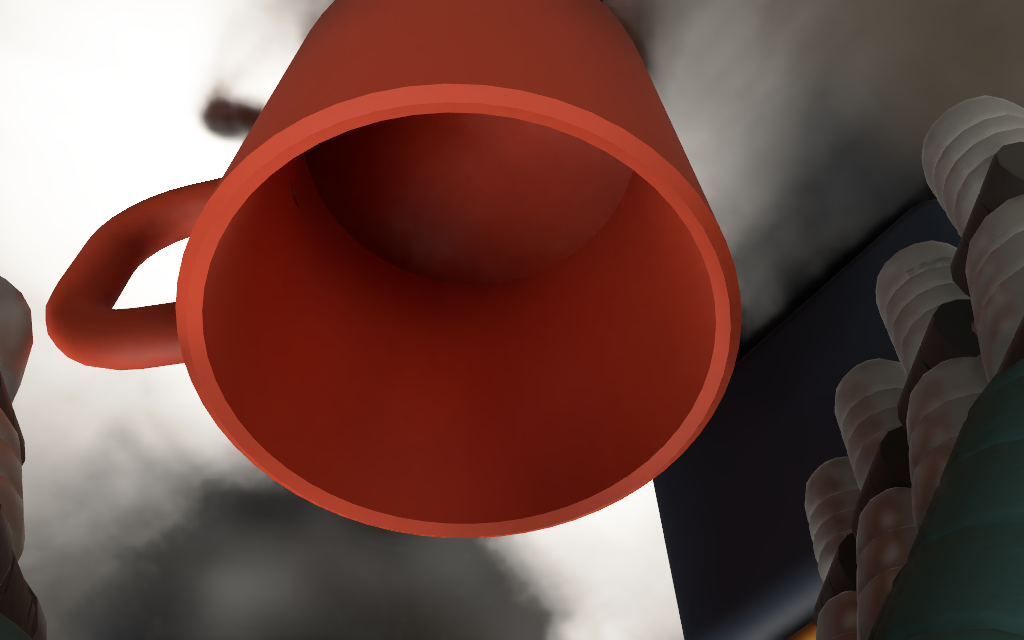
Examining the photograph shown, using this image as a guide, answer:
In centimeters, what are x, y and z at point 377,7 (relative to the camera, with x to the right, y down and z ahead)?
(-2.4, -5.5, 15.9)

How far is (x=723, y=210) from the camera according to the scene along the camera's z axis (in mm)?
229

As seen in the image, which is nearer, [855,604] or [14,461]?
[14,461]

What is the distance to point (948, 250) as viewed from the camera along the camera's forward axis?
134 mm

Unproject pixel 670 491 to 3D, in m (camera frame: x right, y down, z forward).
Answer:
(0.043, 0.047, 0.246)

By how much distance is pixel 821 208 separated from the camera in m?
0.229

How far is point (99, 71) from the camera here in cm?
20.5

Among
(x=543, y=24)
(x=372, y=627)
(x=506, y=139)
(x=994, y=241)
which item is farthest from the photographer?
(x=372, y=627)

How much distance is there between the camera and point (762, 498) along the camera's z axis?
0.216 metres

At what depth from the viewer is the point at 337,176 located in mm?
214

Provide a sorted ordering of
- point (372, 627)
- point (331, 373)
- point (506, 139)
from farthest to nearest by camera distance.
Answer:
point (372, 627) → point (506, 139) → point (331, 373)

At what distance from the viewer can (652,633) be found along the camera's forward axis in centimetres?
33.1

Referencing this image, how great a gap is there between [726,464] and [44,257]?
18.4cm

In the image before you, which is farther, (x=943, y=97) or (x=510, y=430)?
(x=943, y=97)

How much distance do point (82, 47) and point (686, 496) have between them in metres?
0.182

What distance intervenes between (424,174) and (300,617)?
185 mm

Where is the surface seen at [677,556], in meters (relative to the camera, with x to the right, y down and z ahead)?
(0.042, 0.060, 0.231)

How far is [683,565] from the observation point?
22.7cm

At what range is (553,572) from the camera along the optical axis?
1.017ft

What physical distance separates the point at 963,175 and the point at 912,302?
2.1 cm

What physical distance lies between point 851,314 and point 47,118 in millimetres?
198

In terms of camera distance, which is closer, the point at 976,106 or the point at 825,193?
the point at 976,106

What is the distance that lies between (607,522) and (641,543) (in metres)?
0.016
